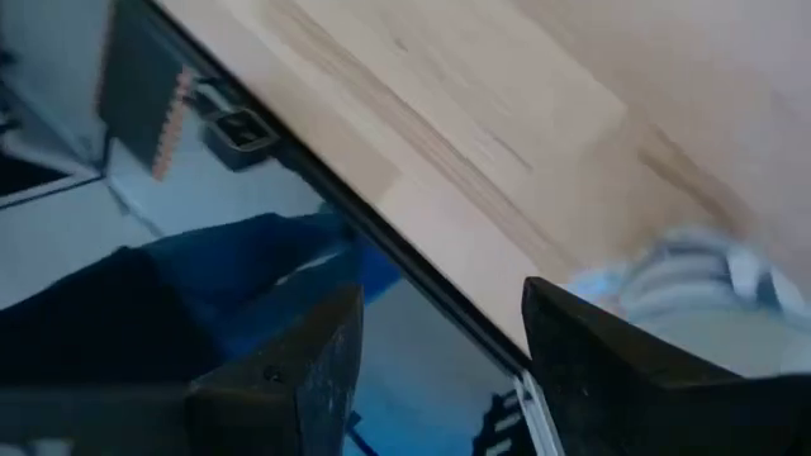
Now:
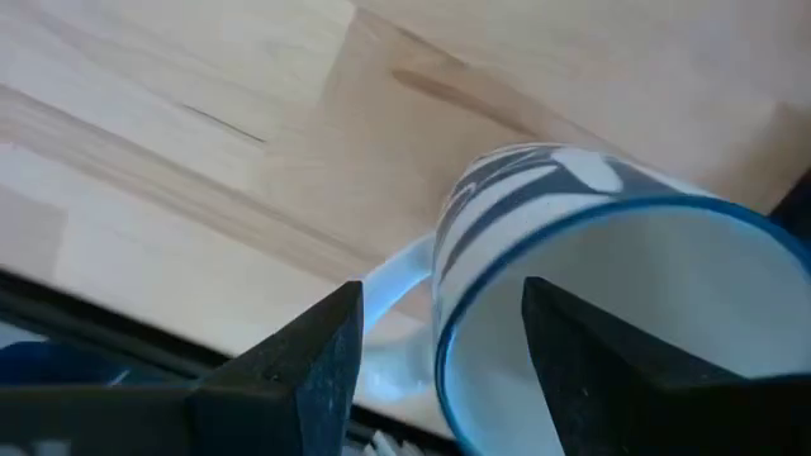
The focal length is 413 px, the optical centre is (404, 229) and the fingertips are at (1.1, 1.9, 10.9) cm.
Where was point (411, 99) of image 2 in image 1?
[643, 173]
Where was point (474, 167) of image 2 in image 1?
[672, 233]
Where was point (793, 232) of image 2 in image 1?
out of view
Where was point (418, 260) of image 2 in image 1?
[609, 278]
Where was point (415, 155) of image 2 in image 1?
[630, 209]
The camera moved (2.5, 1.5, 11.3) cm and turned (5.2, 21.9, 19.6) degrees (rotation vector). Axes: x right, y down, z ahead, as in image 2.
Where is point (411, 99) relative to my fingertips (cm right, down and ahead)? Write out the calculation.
Match in image 1: (643, 173)
Lens distortion: small
Corrected for the turn = (643, 173) rotated by (-5.2, -21.9, -19.6) degrees = (443, 173)
Parallax in y = 173 - 99 = 74 px
Pixels from centre = 173 - 229 = -56 px
Depth = (focal length * move down - pixels from centre * move ahead) / parallax = (413 * 1.5 - (-56) * 11.3) / 74 = (619.5 - (-632.8)) / 74 = 1252.3 / 74 = 16.9 cm
Right of the camera = (x - centre x) * depth / focal length = (411 - 404) * 16.9 / 413 = 0.3 cm
Down from the camera = (y - centre y) * depth / focal length = (99 - 229) * 16.9 / 413 = -5.3 cm
From the fingertips = (right, down, depth) - fingertips = (0.3, -5.3, 16.9) - (1.1, 1.9, 10.9) = (-0.8, -7.2, 6.0) cm
Would the fingertips close on that exact spot? no
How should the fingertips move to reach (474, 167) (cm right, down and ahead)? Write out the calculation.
Match in image 1: (672, 233)
Lens distortion: small
Corrected for the turn = (672, 233) rotated by (-5.2, -21.9, -19.6) degrees = (481, 214)
Parallax in y = 214 - 167 = 47 px
Pixels from centre = 214 - 229 = -15 px
Depth = (focal length * move down - pixels from centre * move ahead) / parallax = (413 * 1.5 - (-15) * 11.3) / 47 = (619.5 - (-169.5)) / 47 = 789 / 47 = 16.8 cm
Right of the camera = (x - centre x) * depth / focal length = (474 - 404) * 16.8 / 413 = 2.8 cm
Down from the camera = (y - centre y) * depth / focal length = (167 - 229) * 16.8 / 413 = -2.5 cm
From the fingertips = (right, down, depth) - fingertips = (2.8, -2.5, 16.8) - (1.1, 1.9, 10.9) = (1.7, -4.4, 5.9) cm
Would the fingertips close on that exact spot? no
